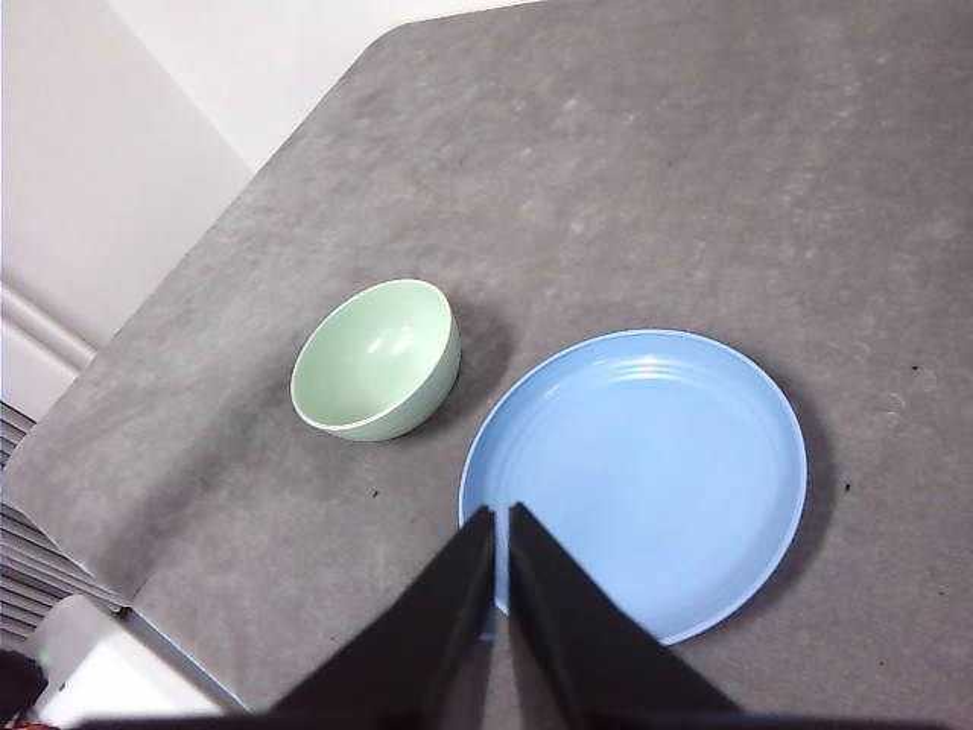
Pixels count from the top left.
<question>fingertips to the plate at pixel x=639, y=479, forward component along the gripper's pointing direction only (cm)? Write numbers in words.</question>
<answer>Twenty-four centimetres.</answer>
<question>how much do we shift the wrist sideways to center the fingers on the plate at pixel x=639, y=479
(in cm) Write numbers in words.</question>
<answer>Eight centimetres to the right.</answer>
